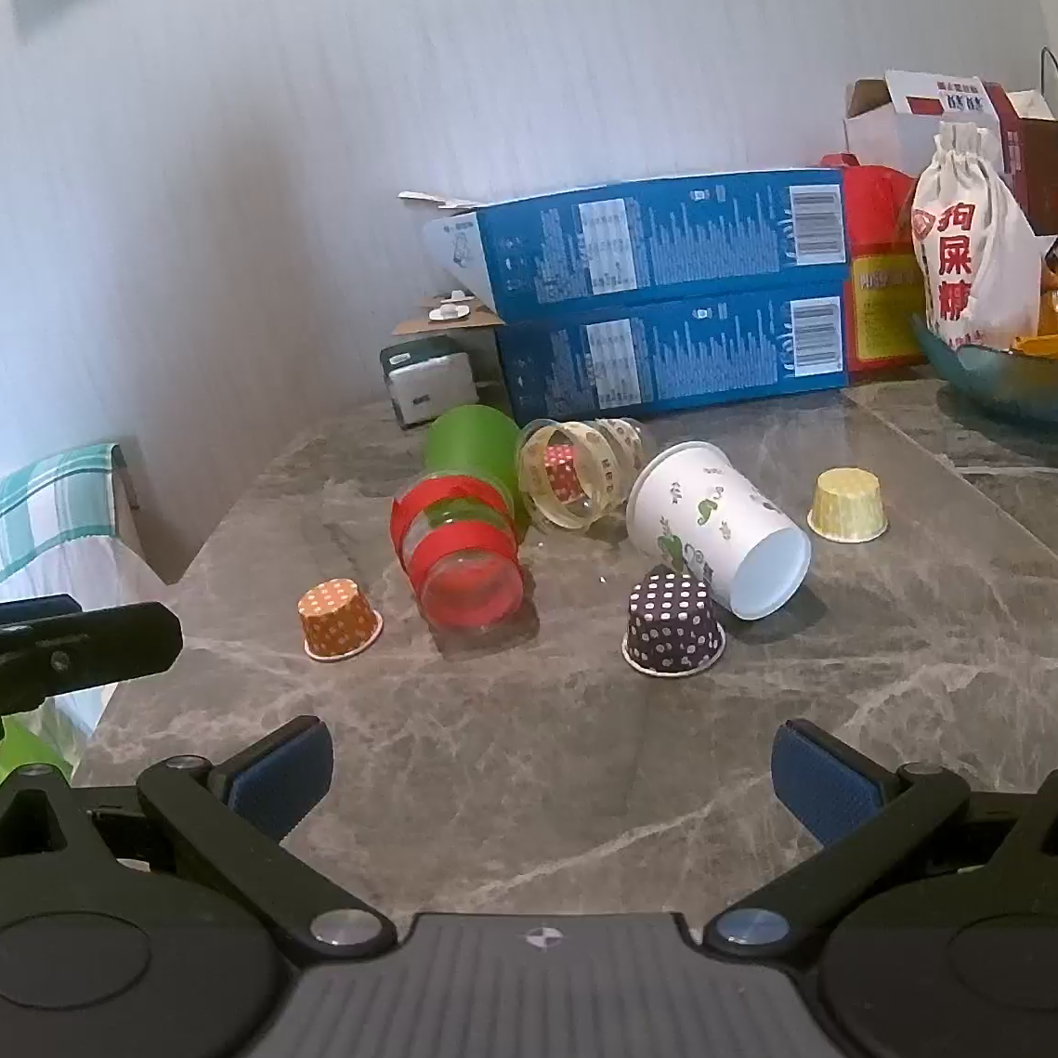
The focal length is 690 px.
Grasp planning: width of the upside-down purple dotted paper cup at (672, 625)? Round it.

The upside-down purple dotted paper cup at (672, 625) is roughly 2 inches across.

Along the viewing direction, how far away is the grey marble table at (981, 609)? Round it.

The grey marble table at (981, 609) has a depth from the camera of 12 inches.

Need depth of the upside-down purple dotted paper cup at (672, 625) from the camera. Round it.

The distance from the camera to the upside-down purple dotted paper cup at (672, 625) comes out to 12 inches.

